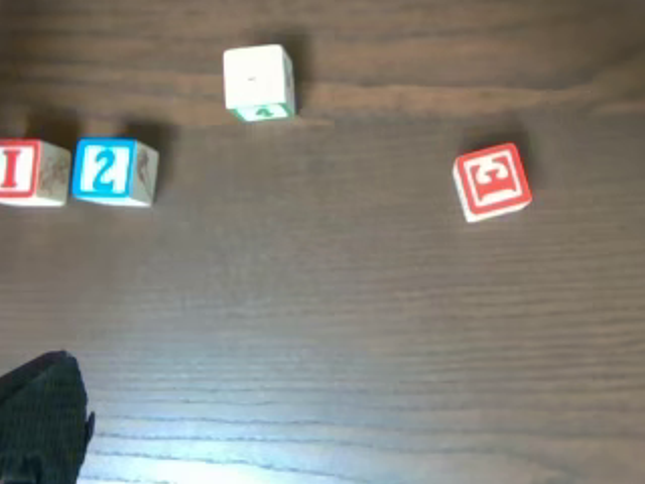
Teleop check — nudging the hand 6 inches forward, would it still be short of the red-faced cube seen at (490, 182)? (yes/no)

yes

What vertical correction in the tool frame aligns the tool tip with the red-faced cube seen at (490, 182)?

Move the gripper 6.6 centimetres down.

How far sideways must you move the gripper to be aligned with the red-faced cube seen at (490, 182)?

About 4.5 centimetres right.

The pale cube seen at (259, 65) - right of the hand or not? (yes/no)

no

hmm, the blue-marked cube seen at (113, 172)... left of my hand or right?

Left, judging by the image.

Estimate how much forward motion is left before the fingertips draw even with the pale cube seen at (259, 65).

24.4 centimetres or so.

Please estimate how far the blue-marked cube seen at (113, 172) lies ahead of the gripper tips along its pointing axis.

21.5 centimetres in the pointing direction.

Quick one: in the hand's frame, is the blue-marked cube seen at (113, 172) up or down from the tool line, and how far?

Shift 6.6 centimetres down.

